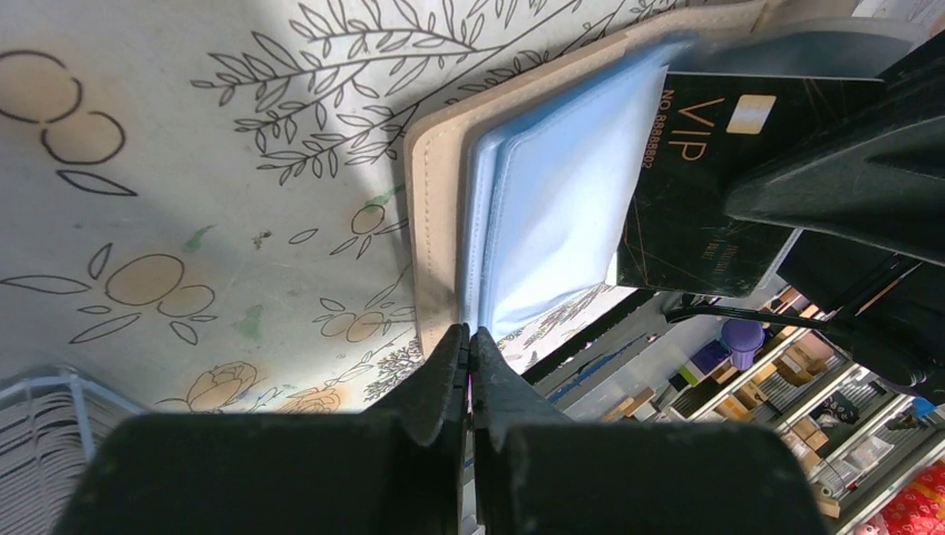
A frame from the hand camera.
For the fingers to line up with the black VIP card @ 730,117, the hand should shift 7.0 centimetres to the right.
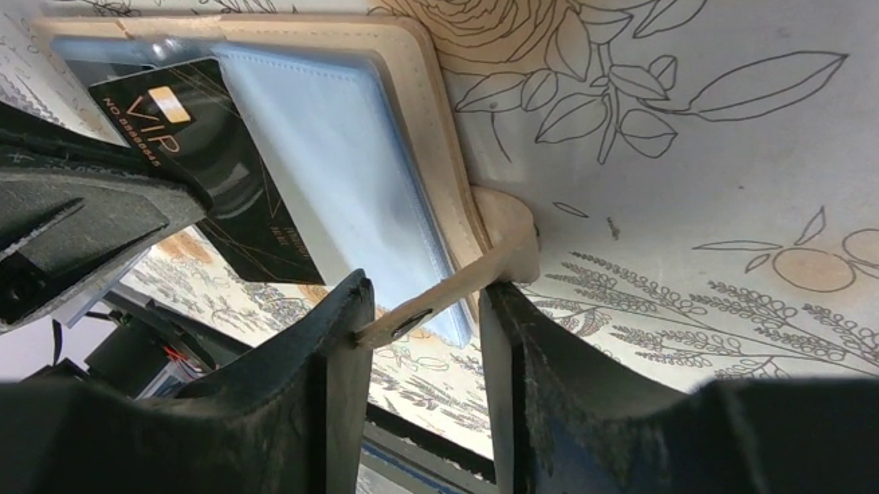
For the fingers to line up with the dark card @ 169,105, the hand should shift 7.4 centimetres to the left.
